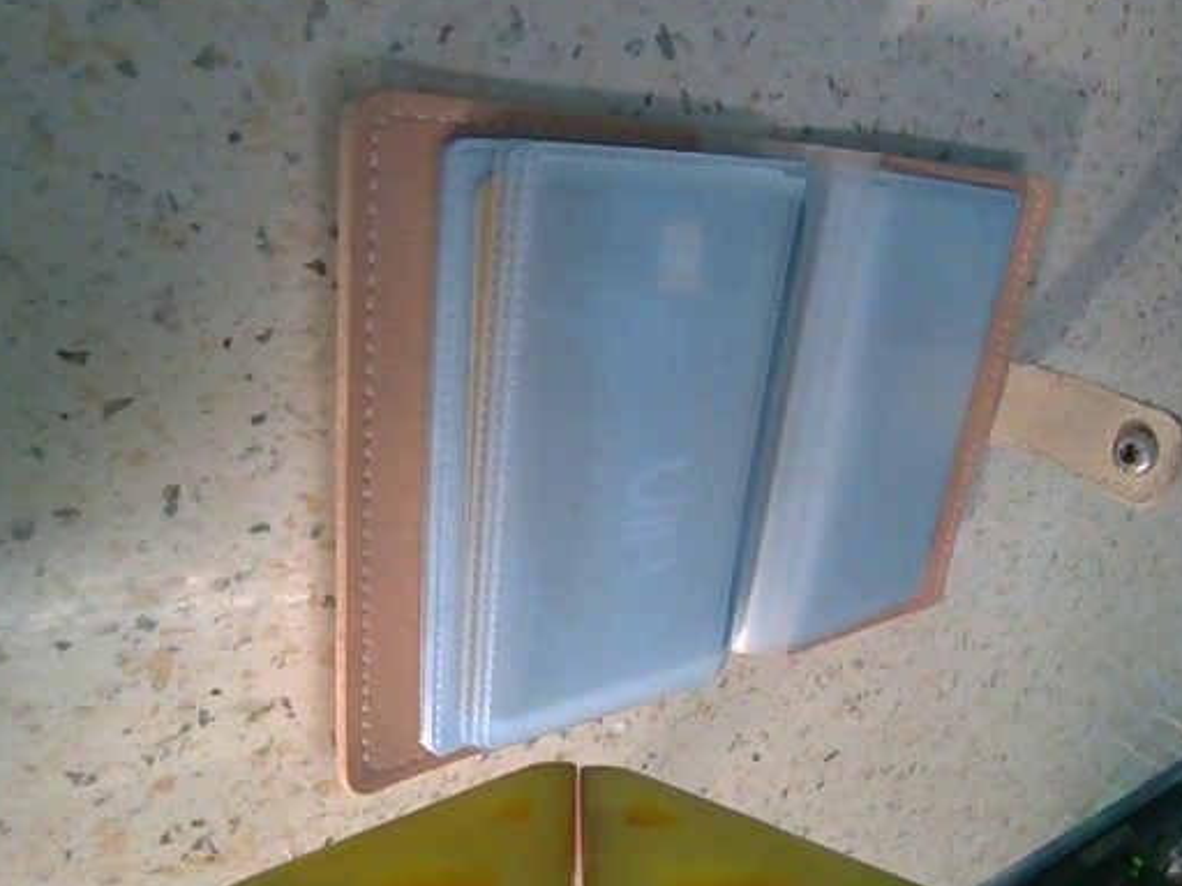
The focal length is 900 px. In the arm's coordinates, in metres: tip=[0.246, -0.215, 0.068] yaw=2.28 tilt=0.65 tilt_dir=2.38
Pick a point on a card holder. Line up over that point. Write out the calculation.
Card holder: pixel (682, 439)
Where the gripper would land: (367, 602)
Error right in the image ≈ 0.054 m
Error up in the image ≈ 0.015 m
Image right, in the arm's axes = (cos(yaw), sin(yaw)) = (cos(2.28), sin(2.28)) = (-0.651, 0.759)
Image up, in the arm's axes = (-sin(yaw), cos(yaw)) = (-0.759, -0.651)
Move = error right * image right + error up * image up = 0.054 * (-0.651, 0.759) + 0.015 * (-0.759, -0.651) = (-0.047, 0.031) m
Target = tip + move = (0.246, -0.215) + (-0.047, 0.031) = (0.199, -0.184) m
Distance to move = sqrt((-0.047)^2 + 0.031^2) = 0.056 m
Lined up to begin with (within 0.02 m)? 0.056 >= 0.02, so no
